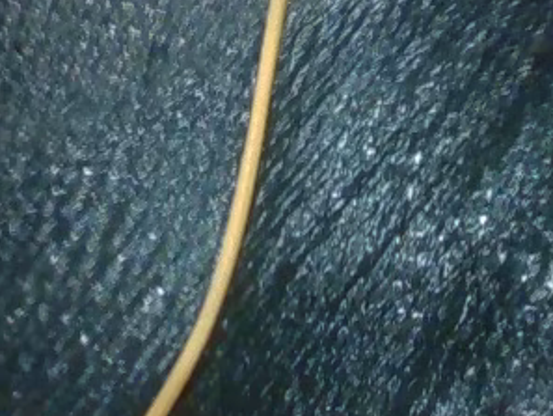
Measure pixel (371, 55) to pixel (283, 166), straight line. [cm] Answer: 5.0
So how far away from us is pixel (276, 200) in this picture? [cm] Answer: 39.6
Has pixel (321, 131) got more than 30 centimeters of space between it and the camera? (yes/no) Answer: yes
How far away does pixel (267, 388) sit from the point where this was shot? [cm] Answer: 38.7
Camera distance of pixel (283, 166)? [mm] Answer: 398
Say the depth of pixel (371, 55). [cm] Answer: 40.0
